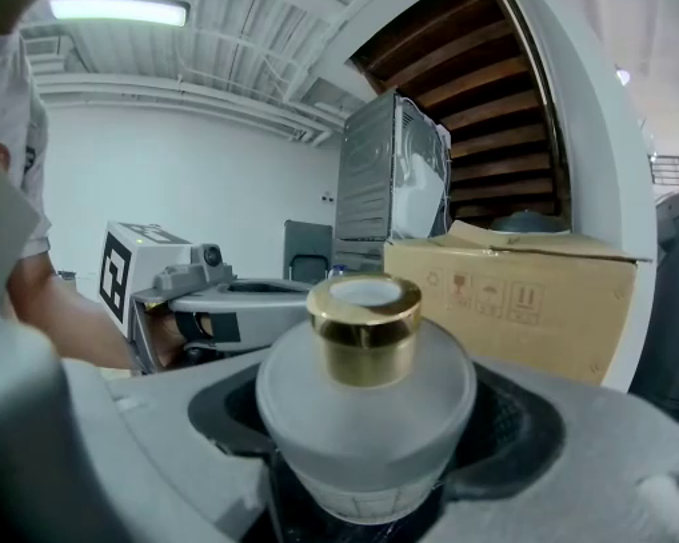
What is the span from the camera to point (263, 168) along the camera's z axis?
2370 millimetres

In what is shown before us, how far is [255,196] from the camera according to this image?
238.5cm

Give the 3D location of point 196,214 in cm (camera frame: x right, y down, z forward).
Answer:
(-167.1, -61.1, 207.6)

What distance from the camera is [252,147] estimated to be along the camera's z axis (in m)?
2.256

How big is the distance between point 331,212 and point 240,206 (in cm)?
127.7

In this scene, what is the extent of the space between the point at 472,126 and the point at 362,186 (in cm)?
136.0

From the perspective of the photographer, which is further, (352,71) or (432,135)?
(352,71)

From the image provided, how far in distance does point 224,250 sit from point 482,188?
317.1cm

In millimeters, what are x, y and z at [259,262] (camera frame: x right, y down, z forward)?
(-1013, -105, 2512)

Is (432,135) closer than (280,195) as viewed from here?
Yes

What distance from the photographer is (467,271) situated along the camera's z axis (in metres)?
0.324

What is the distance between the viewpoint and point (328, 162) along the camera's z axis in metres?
2.805

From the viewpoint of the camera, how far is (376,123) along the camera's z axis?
94.2 centimetres

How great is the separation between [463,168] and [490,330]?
2.287m

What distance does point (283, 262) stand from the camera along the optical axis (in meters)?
2.486

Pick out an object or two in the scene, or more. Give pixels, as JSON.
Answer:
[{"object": "bottle", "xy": [367, 400]}]

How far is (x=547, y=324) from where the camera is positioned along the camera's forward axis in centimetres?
21.1

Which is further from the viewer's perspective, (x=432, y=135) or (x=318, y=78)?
(x=318, y=78)
